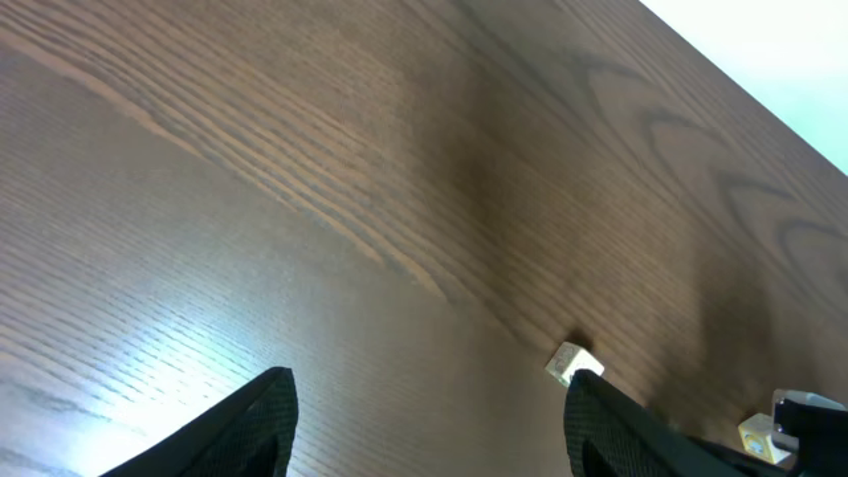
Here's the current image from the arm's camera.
Would the gripper have to move left or right to meet the block at <573, 358>?
Answer: right
Give the along-axis distance from the fingertip plane to the block at <573, 358>. (Unit: inches) Number only.
Answer: 8.3
